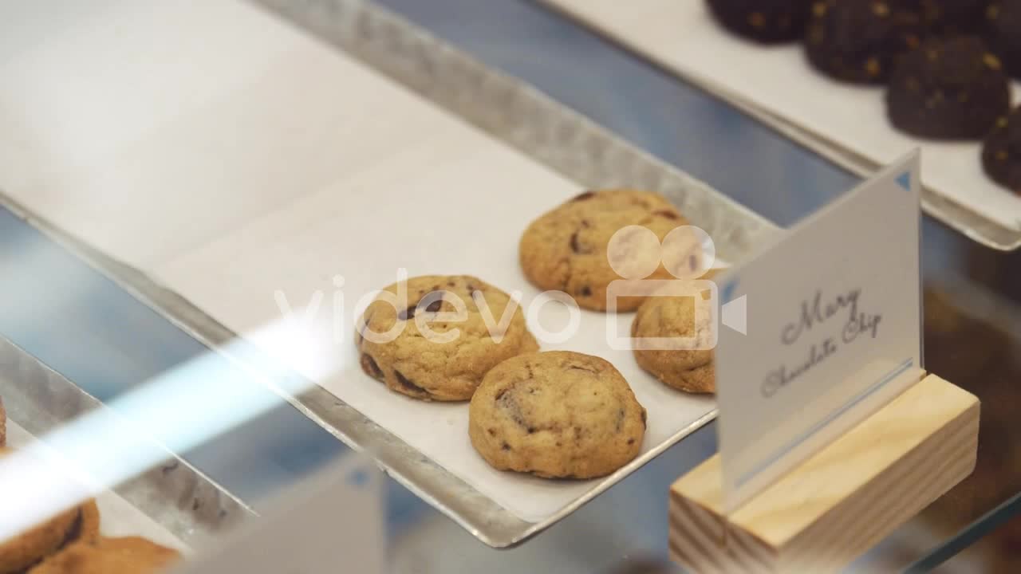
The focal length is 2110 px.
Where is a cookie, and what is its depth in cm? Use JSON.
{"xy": [440, 336], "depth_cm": 79.4}
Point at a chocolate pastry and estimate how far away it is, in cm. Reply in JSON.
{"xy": [948, 90], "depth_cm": 91.6}
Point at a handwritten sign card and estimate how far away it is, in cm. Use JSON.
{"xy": [820, 330], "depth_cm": 66.8}
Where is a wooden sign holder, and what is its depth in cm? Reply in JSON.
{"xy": [832, 491], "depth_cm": 67.5}
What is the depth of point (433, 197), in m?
0.902
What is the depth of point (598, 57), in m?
1.007
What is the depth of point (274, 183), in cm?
90.9
